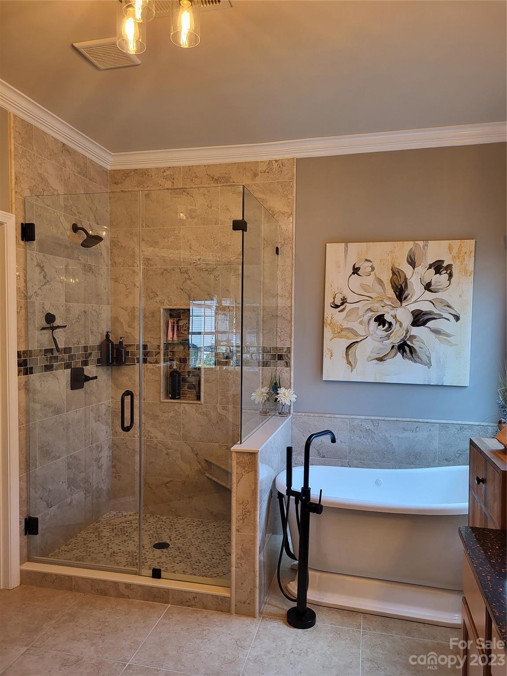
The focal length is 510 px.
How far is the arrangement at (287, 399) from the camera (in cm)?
348.3
